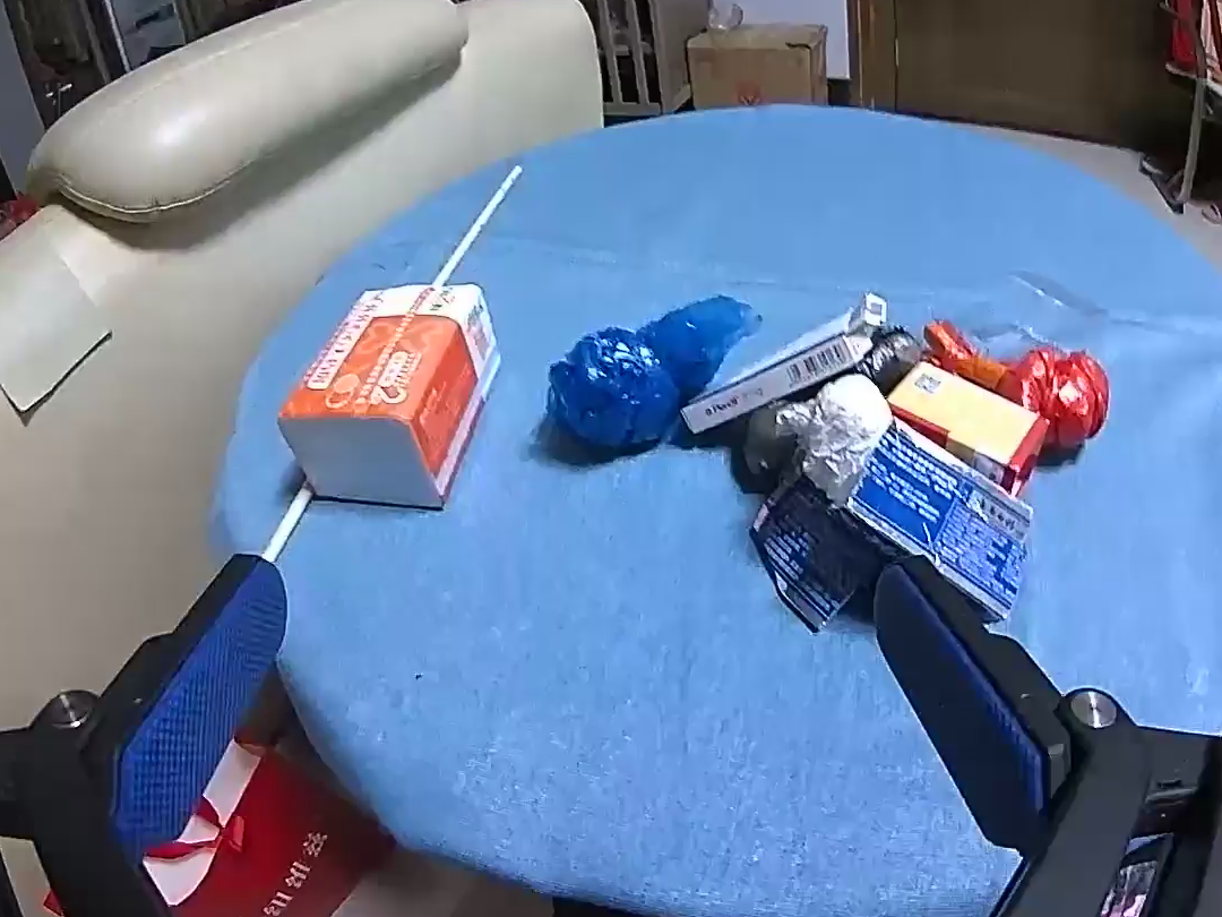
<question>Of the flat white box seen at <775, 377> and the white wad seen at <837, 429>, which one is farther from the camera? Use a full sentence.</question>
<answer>Between the flat white box seen at <775, 377> and the white wad seen at <837, 429>, the one that lies farther from the camera is the flat white box.</answer>
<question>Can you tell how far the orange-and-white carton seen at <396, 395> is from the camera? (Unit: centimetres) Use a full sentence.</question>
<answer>The orange-and-white carton seen at <396, 395> is at a depth of 36.1 cm.</answer>
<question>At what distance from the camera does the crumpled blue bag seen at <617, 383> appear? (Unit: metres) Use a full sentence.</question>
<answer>Along the camera's viewing axis, the crumpled blue bag seen at <617, 383> is 0.371 m out.</answer>
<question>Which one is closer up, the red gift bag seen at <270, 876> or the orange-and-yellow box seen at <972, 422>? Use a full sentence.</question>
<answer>Of the red gift bag seen at <270, 876> and the orange-and-yellow box seen at <972, 422>, the lower depth value goes to the orange-and-yellow box.</answer>
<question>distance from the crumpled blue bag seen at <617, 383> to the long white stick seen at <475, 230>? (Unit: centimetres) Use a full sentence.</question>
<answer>The distance from the crumpled blue bag seen at <617, 383> to the long white stick seen at <475, 230> is 35.7 cm.</answer>
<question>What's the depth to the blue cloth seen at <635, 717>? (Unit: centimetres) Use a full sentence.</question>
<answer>The blue cloth seen at <635, 717> lies at roughly 27.1 cm from the camera.</answer>
